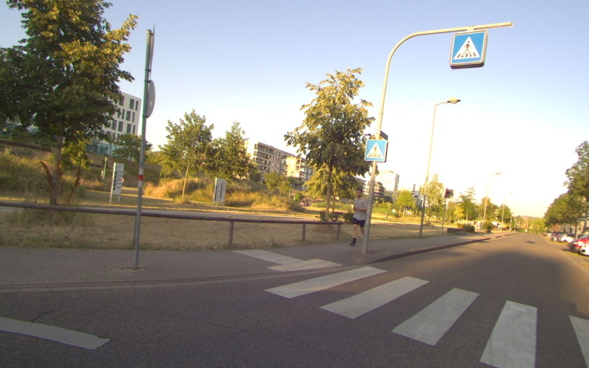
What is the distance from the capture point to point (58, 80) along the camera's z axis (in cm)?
921

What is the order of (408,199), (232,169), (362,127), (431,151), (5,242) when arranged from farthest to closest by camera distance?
(408,199) > (232,169) > (431,151) > (362,127) > (5,242)

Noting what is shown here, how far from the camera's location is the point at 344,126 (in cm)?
1544

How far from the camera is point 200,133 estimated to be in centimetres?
2734

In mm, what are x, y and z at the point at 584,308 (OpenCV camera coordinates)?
(6174, 2547, 7670)

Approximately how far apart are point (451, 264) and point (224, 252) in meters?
7.49

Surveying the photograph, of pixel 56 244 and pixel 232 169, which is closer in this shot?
pixel 56 244

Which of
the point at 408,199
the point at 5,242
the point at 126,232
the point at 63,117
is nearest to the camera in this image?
the point at 5,242

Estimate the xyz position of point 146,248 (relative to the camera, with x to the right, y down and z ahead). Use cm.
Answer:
(-316, 134, 795)

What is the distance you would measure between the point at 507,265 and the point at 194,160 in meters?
20.1

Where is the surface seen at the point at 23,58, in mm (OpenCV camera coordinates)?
(-6430, -2857, 9037)

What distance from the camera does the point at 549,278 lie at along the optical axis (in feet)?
39.1

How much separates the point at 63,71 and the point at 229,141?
27.4 meters

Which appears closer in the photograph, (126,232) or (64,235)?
(64,235)

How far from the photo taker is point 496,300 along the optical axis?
7206mm

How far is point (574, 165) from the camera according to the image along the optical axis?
31.6 metres

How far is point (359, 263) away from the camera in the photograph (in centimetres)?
933

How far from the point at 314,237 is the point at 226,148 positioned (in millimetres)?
22990

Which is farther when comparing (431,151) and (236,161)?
(236,161)

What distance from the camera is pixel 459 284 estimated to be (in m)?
8.45

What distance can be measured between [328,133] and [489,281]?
310 inches

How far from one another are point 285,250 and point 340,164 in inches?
210

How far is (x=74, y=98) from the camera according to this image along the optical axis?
8492 mm
